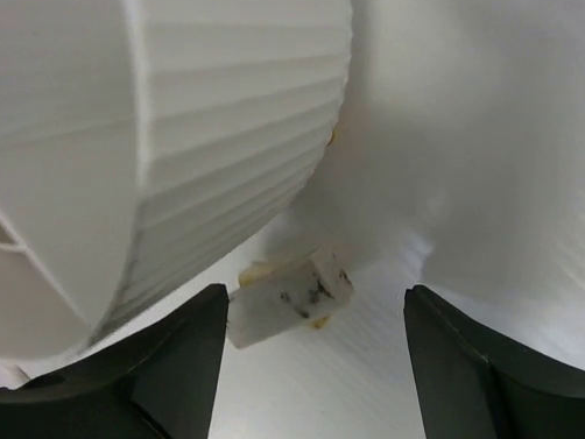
The whitish stub near 290,296 and the surface at 403,8 are 3.8 inches apart.
A straight line from the surface at 322,282 to the surface at 161,56 would be 3.9 inches long.
The distance of the surface at 434,164 from the surface at 41,285 is about 4.9 inches.
Between the surface at 373,94 and the surface at 323,361, the distance is 4.4 inches.
In camera coordinates, the surface at 373,94 has a depth of 5.6 inches.
The picture puts the whitish stub near 290,296 at a depth of 6.1 inches.
The estimated depth of the surface at 161,56 from the camera is 2.5 inches.
